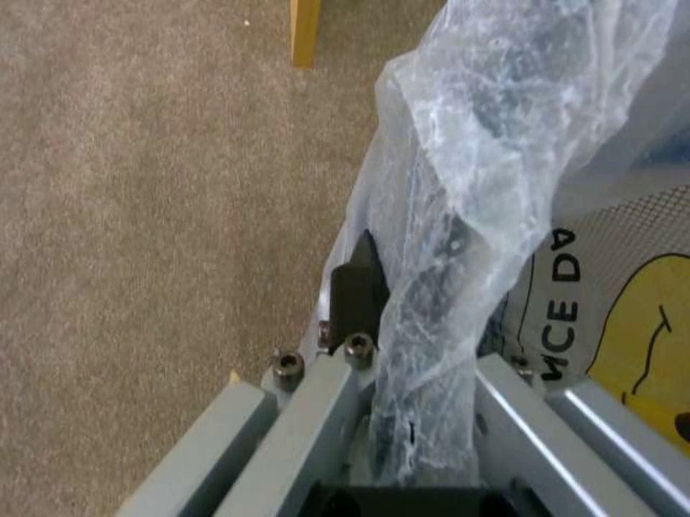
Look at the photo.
(1) Let me know the depth of the spot at (93, 287).
Solution: 33.4 cm.
(2) Camera distance of the spot at (65, 230)?
Solution: 34.2 cm.
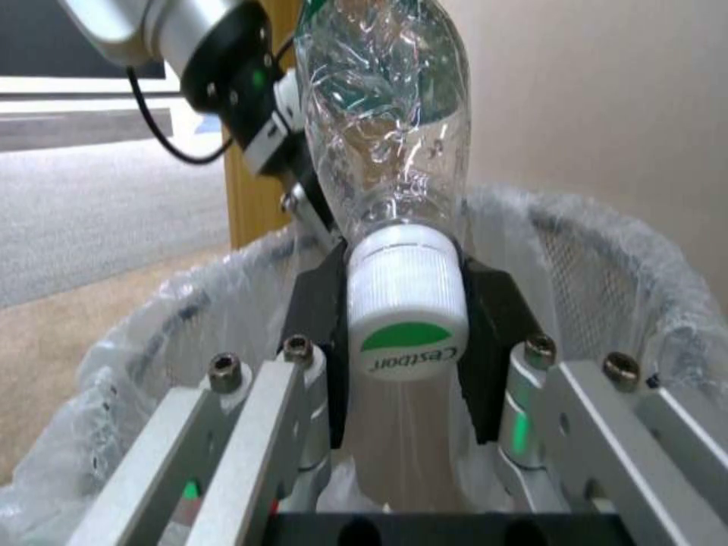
(3) Let me know the depth of the spot at (536, 36).
Solution: 76.7 cm.
(4) Camera distance of the spot at (584, 23)?
Solution: 70.0 cm.
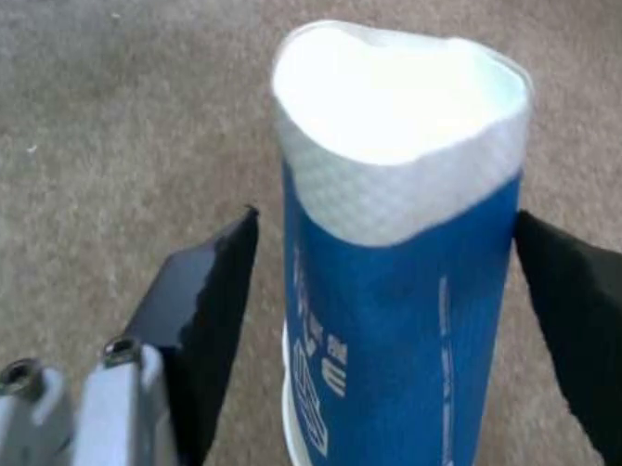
(5) Let me know the depth of the spot at (23, 34).
Solution: 34.3 cm.
(6) Camera distance of the blue-white cup near (395, 283)?
Solution: 11.6 cm.
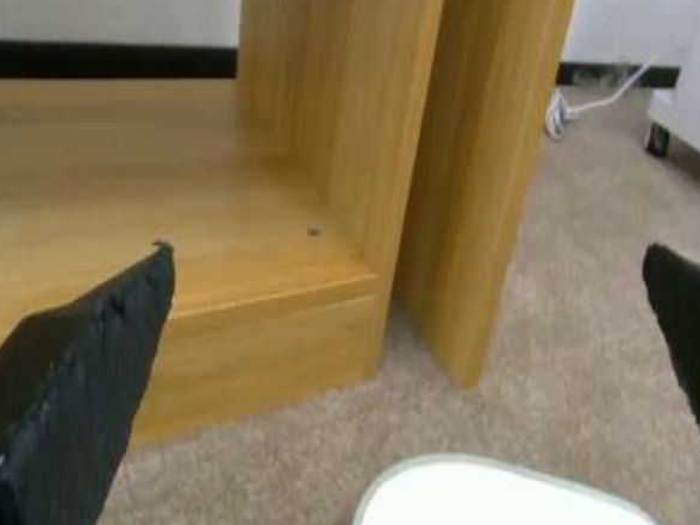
(7) Let me know the depth of the desk leg near (495, 82).
Solution: 50.4 cm.
(8) Camera distance of the spot at (62, 474)?
Solution: 8.2 cm.
